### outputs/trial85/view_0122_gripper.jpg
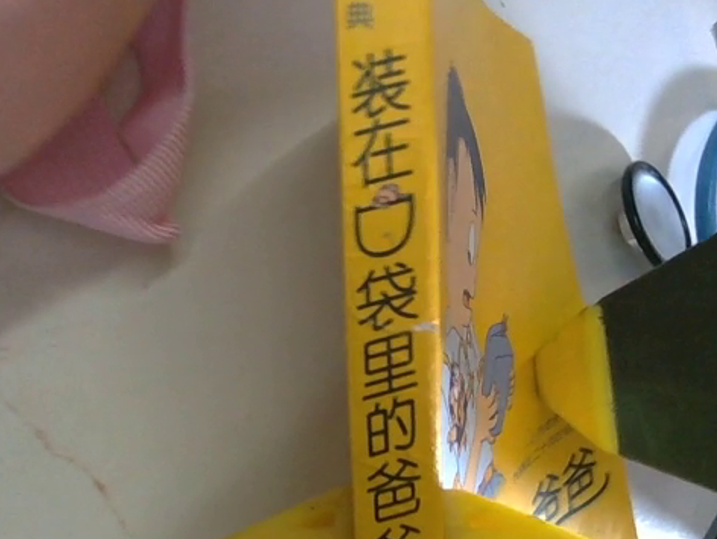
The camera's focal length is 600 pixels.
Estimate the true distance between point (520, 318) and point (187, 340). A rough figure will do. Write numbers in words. nine centimetres
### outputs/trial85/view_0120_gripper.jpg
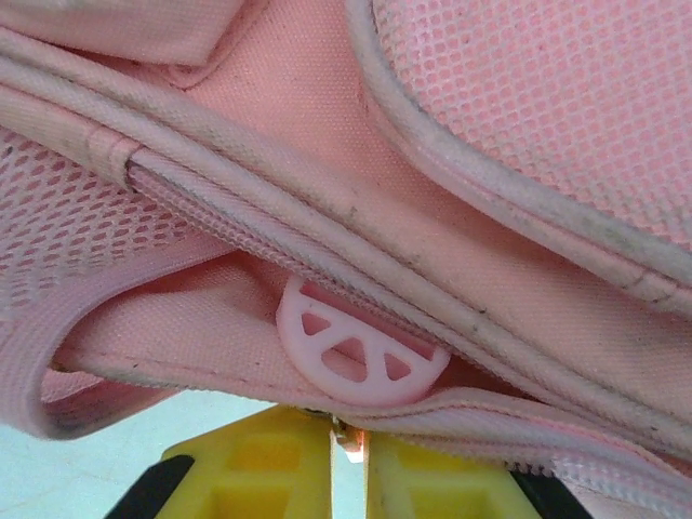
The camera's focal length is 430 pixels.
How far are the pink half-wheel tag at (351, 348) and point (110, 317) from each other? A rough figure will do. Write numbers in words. four centimetres
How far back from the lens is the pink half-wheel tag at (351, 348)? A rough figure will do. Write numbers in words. seven centimetres
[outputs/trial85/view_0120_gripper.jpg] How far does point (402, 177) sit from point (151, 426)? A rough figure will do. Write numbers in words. fourteen centimetres
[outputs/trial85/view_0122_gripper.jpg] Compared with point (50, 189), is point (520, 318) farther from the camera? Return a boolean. true
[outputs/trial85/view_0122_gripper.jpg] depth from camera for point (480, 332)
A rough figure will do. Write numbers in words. fourteen centimetres
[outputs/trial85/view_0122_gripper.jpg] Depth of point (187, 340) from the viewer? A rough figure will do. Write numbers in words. fourteen centimetres
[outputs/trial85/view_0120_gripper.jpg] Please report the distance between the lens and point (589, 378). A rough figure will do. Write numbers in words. seven centimetres
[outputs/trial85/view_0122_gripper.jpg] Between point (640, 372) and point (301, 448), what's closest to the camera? point (640, 372)
